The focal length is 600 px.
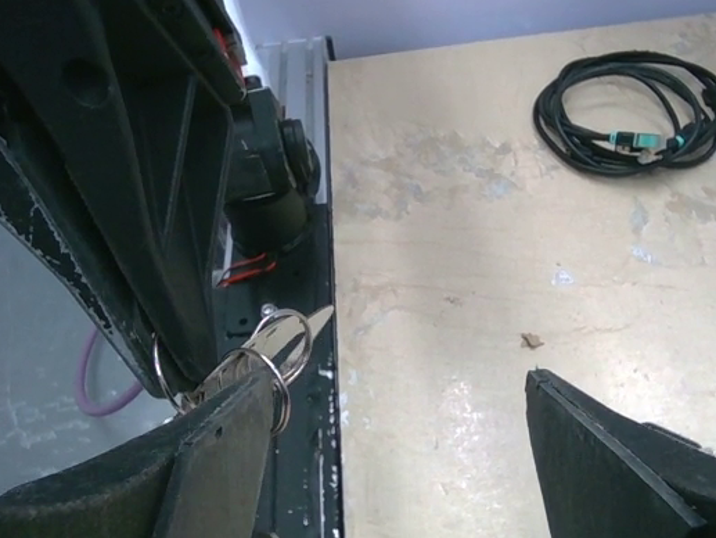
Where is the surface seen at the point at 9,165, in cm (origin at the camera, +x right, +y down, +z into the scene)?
(-7.0, -2.1, 12.6)

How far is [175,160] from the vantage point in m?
0.15

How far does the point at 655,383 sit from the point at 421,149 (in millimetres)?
300

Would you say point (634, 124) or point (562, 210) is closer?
point (562, 210)

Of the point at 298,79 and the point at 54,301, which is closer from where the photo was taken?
the point at 54,301

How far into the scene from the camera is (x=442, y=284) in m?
0.48

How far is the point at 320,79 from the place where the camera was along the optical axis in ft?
2.17

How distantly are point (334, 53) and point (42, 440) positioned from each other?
1.649 feet

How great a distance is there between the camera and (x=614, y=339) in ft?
1.40

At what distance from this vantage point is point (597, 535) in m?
0.09

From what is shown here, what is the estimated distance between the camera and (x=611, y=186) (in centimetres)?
51.4

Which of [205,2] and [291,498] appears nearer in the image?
[205,2]

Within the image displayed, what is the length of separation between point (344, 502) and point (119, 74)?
1.025 feet

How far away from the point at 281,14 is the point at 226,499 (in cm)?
65.8

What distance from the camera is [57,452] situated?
43.4 cm

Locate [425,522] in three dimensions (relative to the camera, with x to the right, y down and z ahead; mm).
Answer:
(43, 157, 373)

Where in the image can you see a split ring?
[273, 345]

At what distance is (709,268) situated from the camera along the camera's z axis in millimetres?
449
